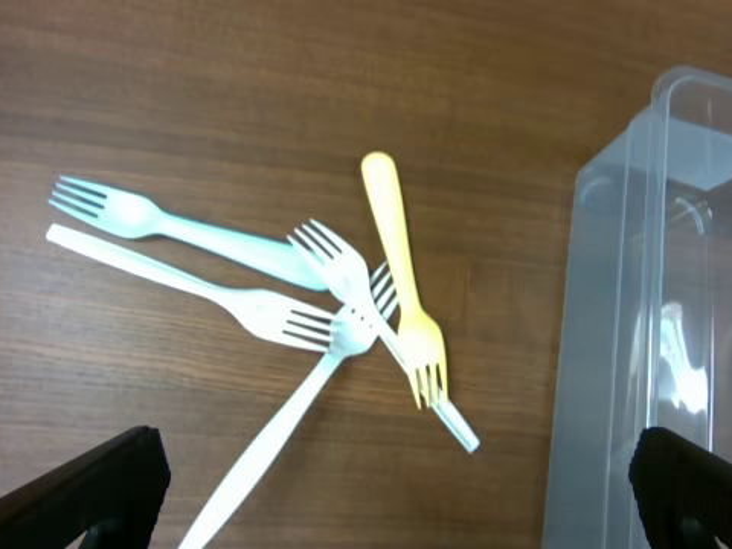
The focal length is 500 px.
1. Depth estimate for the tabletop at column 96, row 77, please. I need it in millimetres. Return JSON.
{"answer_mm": 310}
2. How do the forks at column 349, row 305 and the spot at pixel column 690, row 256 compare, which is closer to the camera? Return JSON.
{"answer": "forks at column 349, row 305"}
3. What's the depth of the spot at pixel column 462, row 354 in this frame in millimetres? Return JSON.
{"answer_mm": 300}
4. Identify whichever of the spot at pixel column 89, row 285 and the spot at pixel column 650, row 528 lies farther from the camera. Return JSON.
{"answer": "spot at pixel column 89, row 285"}
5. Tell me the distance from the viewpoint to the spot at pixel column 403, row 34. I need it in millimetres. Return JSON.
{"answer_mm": 348}
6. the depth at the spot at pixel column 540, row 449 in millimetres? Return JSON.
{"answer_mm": 293}
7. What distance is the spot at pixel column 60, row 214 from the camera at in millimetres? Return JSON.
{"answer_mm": 289}
